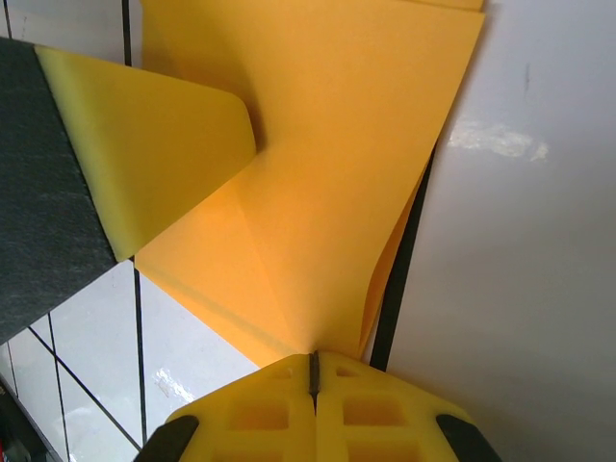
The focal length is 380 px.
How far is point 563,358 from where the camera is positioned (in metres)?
0.06

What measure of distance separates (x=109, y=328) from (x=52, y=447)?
19.2 cm

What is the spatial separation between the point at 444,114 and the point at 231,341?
3.44 inches

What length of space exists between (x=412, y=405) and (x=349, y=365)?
0.060 ft

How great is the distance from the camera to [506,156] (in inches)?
2.37

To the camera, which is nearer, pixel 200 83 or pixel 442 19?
pixel 442 19

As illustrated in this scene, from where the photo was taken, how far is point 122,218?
6.4 centimetres

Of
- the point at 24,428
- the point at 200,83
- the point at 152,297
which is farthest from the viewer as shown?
the point at 24,428

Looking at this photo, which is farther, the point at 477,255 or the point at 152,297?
the point at 152,297

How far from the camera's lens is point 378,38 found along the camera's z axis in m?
0.07

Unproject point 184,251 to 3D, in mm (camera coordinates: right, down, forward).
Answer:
(-39, 5, 121)

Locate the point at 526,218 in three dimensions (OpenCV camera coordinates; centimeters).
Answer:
(3.5, -0.3, 6.1)

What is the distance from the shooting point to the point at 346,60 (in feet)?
0.24

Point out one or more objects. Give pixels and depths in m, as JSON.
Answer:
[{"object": "paper", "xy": [327, 192], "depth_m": 0.082}]

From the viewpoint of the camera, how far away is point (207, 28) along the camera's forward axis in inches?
3.67

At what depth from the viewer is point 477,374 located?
0.07 m

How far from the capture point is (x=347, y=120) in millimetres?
75

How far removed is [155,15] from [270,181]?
6.0cm
